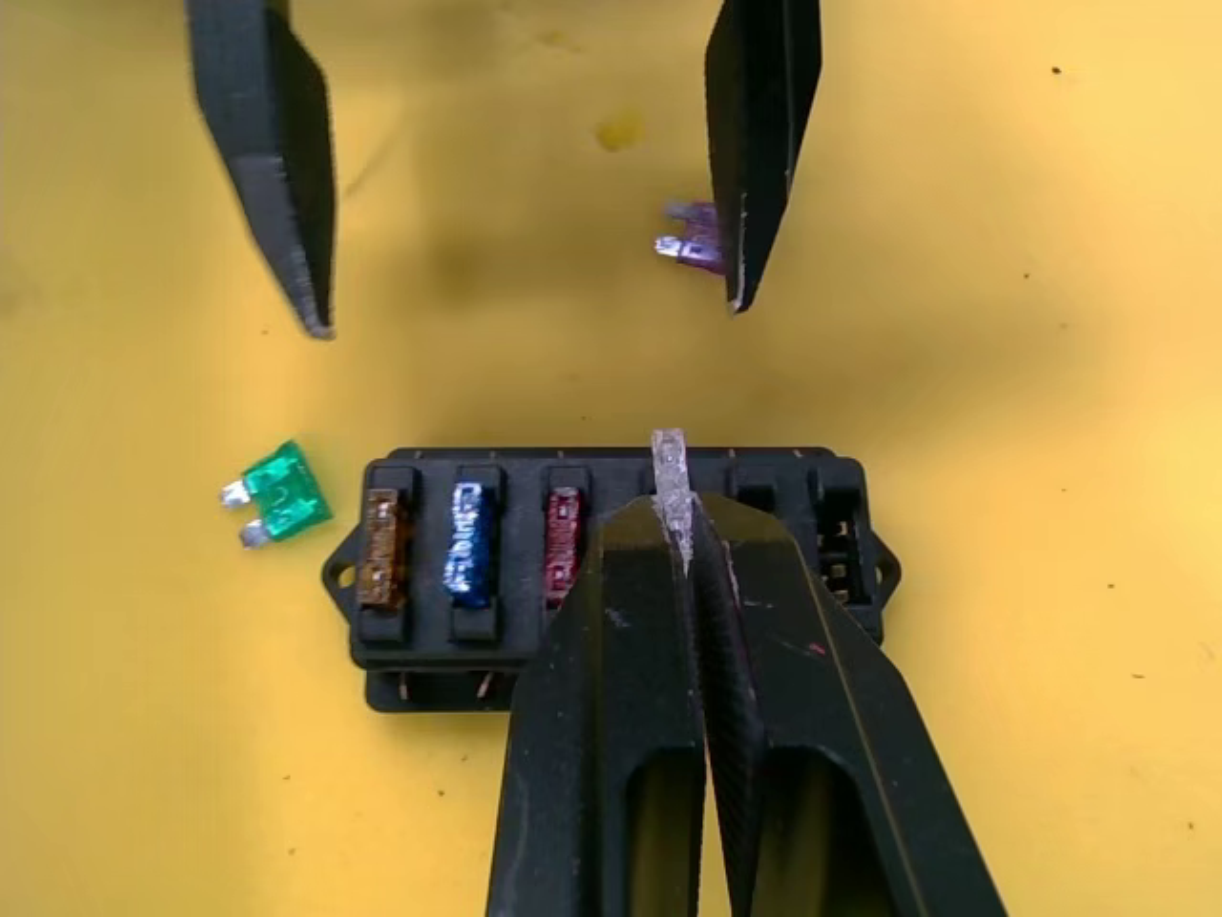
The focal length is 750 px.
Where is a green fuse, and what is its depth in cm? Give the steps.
Pixel: (281, 486)
Edges: (256, 465), (289, 536)
Size in pixels = √((289 − 256)² + (536 − 465)²) = 78 px
Real size ≈ 1.6 cm
Depth = focal length × real size ÷ size in pixels = 750 × 1.6 ÷ 78 = 15.4 cm
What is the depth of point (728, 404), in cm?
15.8
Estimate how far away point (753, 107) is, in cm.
12.0
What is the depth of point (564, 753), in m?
0.059
